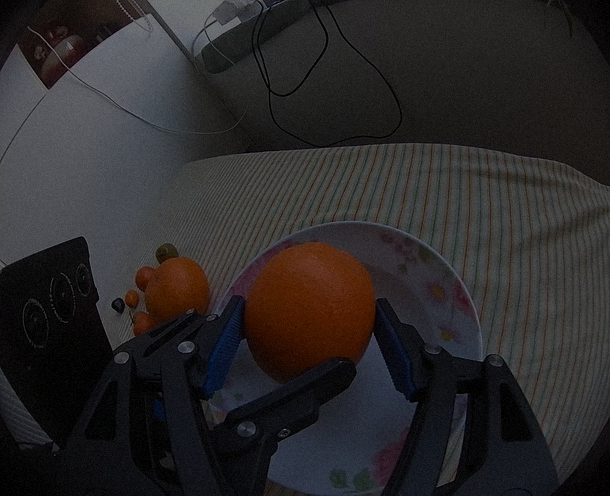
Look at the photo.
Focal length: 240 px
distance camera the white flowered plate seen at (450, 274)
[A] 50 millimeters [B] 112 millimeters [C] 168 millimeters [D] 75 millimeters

B

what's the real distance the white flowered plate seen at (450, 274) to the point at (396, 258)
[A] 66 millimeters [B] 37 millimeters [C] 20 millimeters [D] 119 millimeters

B

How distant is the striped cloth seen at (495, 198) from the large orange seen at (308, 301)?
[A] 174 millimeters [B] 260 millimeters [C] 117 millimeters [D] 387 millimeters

A

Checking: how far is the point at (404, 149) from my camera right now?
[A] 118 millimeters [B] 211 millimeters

B

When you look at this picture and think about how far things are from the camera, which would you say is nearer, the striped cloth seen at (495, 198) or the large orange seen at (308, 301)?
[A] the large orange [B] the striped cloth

A

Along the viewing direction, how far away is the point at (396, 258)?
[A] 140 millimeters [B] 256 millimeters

A

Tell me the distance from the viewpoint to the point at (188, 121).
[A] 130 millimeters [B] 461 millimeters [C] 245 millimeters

B

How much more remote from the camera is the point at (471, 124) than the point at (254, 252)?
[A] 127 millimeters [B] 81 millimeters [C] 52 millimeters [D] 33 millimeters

B

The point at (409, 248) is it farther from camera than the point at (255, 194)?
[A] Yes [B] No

B

